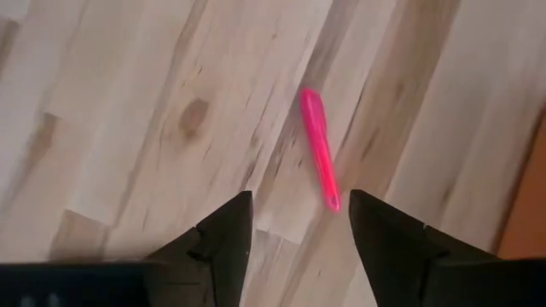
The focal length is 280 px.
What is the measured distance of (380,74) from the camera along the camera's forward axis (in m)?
0.203

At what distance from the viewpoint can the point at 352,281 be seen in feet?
0.659

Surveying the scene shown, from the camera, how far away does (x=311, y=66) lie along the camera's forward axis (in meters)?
0.205

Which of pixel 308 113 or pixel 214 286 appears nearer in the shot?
pixel 214 286

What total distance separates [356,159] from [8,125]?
0.877 ft

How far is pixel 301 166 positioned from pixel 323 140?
1.00 inches

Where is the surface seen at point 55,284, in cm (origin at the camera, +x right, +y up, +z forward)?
(-3.0, -1.7, 3.6)

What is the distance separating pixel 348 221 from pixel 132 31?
0.217 meters

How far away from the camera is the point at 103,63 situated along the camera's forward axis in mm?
211

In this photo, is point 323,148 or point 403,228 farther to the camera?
point 323,148

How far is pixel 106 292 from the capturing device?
3.7cm

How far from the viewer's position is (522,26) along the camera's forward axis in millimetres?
199

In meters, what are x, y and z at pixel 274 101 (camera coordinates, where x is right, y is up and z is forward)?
(-0.003, 0.039, 0.206)

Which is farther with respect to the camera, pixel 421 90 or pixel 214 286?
pixel 421 90

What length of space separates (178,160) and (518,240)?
234mm

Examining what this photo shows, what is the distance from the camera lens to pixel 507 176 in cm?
19.7

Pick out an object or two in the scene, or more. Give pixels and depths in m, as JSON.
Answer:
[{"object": "pink marker", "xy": [320, 160], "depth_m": 0.197}]

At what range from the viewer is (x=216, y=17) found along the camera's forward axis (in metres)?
0.208
